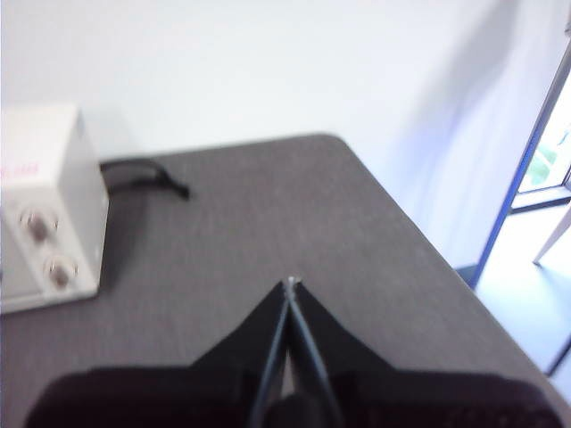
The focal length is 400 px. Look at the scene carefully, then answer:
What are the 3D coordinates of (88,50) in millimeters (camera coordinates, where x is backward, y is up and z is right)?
(-701, 283, -354)

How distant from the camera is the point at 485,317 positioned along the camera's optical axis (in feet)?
1.859

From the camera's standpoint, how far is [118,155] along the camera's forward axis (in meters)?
0.844

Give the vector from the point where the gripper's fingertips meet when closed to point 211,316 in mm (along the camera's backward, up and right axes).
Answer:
(-412, -115, -109)

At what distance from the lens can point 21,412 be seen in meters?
0.436

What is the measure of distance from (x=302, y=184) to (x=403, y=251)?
245 mm

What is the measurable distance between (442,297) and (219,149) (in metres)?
0.556

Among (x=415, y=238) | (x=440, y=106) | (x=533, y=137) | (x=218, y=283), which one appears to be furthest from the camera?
(x=533, y=137)

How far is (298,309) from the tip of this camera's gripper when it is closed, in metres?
0.026

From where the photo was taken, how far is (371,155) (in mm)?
1070

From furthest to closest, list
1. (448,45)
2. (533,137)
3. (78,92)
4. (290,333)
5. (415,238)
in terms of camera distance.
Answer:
(533,137), (448,45), (78,92), (415,238), (290,333)

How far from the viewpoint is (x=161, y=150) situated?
34.13 inches

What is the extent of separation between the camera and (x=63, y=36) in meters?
0.676

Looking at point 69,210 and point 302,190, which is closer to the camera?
point 69,210

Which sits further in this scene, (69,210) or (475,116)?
(475,116)

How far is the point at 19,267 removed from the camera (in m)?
0.483

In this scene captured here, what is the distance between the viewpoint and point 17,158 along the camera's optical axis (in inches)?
17.91

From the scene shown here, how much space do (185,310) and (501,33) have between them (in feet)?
3.119

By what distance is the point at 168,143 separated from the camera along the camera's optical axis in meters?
0.862

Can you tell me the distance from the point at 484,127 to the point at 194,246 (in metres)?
0.903

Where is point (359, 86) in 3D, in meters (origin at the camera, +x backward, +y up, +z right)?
(-0.925, 0.290, 0.154)

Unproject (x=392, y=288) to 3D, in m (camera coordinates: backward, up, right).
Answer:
(-0.600, -0.113, 0.148)

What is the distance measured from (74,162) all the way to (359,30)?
24.26 inches

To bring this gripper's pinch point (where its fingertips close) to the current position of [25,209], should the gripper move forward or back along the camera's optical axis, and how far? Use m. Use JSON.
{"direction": "forward", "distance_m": 0.304}

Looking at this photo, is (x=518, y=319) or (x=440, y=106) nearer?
(x=440, y=106)

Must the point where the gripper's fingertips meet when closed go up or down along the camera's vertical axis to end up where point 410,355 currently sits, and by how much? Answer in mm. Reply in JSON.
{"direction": "down", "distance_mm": 156}

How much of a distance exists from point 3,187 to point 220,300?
0.955ft
